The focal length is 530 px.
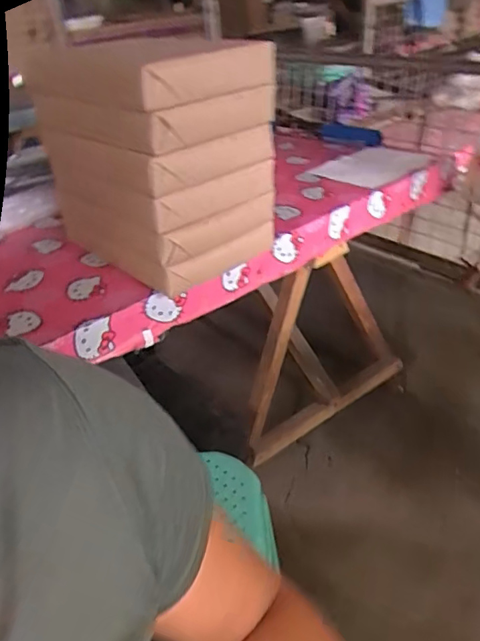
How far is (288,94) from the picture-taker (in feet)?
6.922

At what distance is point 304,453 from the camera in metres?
1.731

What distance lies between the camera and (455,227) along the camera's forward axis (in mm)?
1659

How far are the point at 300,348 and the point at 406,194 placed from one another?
0.565 m

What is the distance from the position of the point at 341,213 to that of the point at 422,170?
340mm

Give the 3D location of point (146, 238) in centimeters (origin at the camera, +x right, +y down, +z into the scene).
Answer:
(-15.8, -13.9, 90.2)

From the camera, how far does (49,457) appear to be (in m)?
0.176

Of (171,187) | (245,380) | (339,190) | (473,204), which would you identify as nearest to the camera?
(171,187)

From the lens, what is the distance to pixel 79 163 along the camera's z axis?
3.196ft

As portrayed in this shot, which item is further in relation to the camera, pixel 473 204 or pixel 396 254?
pixel 396 254

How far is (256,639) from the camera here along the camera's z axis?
12.55 inches

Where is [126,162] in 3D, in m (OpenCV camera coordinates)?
(-0.185, -0.257, 0.869)

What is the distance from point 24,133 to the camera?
2.540 meters

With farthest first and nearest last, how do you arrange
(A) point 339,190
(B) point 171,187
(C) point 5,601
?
(A) point 339,190 > (B) point 171,187 > (C) point 5,601

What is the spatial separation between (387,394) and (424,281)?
1.355ft

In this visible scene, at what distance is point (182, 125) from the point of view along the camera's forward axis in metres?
0.818

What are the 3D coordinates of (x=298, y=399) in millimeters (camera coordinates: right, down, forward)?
(189, 255, 1726)

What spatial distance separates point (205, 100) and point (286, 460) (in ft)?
3.981

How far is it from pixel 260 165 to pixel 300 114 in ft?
4.162

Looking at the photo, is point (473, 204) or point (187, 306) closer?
point (187, 306)

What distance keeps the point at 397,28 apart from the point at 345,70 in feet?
2.752

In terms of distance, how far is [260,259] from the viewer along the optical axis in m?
1.109

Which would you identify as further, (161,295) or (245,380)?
(245,380)
